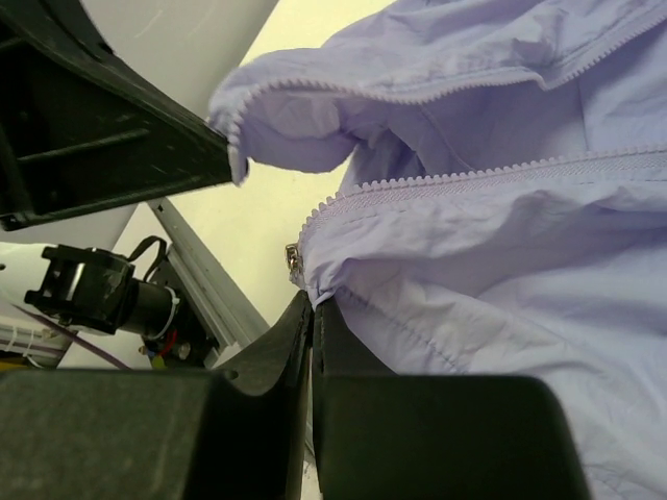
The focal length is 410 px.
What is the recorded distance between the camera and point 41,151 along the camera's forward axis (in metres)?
0.150

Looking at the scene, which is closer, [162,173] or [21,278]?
[162,173]

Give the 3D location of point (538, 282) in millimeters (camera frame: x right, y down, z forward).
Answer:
(122, 16, 241)

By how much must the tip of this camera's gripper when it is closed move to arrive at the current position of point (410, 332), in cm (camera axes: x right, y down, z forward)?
(4.5, 2.3, 6.0)

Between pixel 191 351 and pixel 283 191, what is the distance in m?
0.207

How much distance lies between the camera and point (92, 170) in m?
0.152

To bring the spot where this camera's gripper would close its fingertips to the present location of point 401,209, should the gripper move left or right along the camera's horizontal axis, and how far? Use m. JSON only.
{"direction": "right", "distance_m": 0.038}

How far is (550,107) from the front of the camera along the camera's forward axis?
11.73 inches

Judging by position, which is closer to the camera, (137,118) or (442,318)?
(137,118)

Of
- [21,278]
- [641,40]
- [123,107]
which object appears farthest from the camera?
[21,278]

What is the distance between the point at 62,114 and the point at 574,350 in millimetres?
271

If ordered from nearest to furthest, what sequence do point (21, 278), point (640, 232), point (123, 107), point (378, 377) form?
point (378, 377), point (123, 107), point (640, 232), point (21, 278)

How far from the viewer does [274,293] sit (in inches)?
16.10

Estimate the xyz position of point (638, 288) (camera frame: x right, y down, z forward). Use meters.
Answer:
(0.171, 0.018, 0.227)

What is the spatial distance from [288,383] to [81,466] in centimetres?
4.7

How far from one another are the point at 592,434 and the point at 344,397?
0.788 ft

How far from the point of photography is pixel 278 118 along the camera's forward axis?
16.6cm

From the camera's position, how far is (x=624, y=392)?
217 mm

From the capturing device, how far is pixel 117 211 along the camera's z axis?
28.09 inches

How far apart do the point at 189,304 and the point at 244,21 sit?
0.504 metres

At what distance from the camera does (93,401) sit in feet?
0.105

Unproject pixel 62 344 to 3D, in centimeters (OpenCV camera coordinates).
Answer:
(-48.7, 15.8, 72.3)

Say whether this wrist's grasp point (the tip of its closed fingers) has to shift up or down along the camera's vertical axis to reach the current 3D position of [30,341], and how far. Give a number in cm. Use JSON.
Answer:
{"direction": "down", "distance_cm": 12.9}

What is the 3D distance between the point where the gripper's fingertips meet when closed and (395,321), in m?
0.069

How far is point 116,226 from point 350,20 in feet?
1.715

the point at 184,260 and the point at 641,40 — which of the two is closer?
the point at 641,40

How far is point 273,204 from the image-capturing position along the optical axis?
464mm
